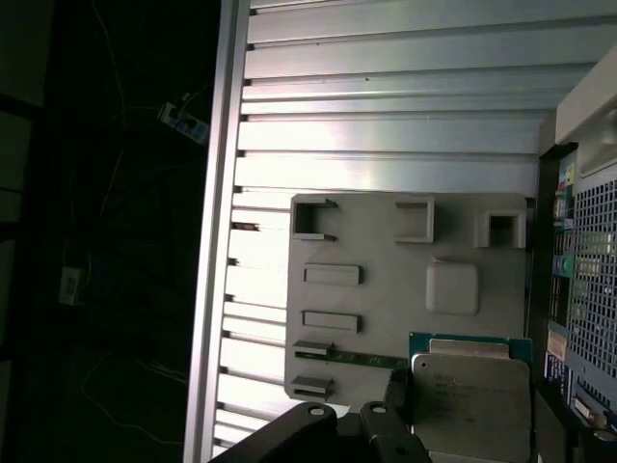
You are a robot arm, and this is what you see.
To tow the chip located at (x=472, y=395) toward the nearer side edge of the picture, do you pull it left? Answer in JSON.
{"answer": "no"}
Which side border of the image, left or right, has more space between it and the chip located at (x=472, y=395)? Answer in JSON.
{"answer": "left"}
